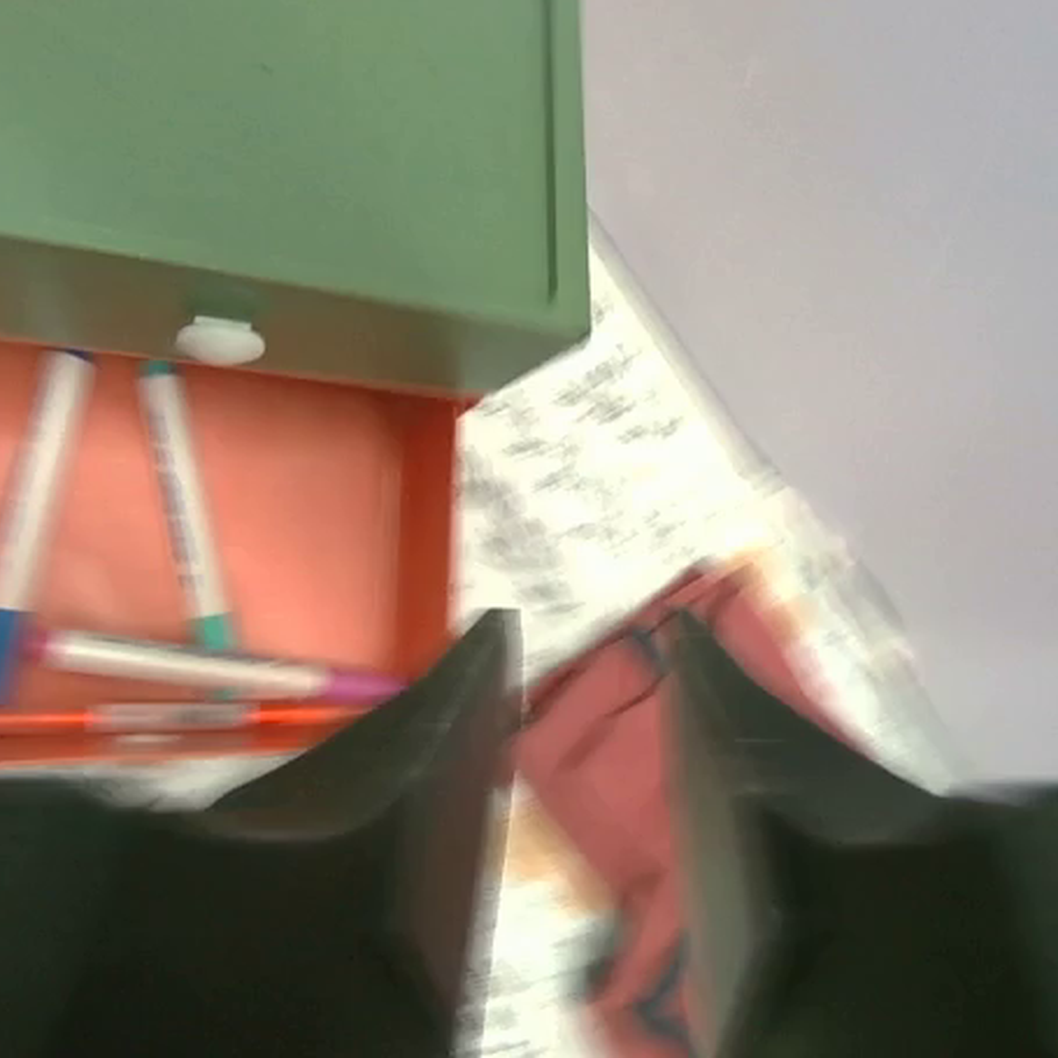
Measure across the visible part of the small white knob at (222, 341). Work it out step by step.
True size ≈ 2.1 cm
Edges: (178, 335), (263, 348)
Size in pixels = √((263 - 178)² + (348 - 335)²) = 86 px
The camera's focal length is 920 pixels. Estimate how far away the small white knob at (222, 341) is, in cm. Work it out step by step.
Distance from the camera = focal length × true size / size in pixels = 920 × 2.1 / 86 = 22.5 cm
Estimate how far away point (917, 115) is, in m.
0.39
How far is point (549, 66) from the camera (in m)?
0.26
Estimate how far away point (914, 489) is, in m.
0.53
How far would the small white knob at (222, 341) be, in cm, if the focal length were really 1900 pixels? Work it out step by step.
Distance from the camera = focal length × true size / size in pixels = 1900 × 2.1 / 86 = 46.4 cm
